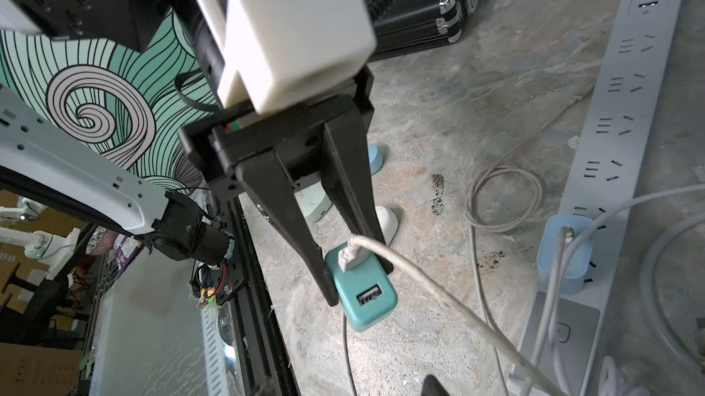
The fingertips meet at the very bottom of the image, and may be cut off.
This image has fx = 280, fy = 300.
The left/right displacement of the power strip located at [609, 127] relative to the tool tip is 23.4 centimetres to the right.
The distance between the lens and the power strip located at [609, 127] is 24.7 centimetres.
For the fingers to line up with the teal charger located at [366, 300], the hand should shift 1.2 centimetres to the right.
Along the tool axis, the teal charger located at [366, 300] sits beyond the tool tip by 5.0 centimetres.
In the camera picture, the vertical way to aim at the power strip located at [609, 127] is up.
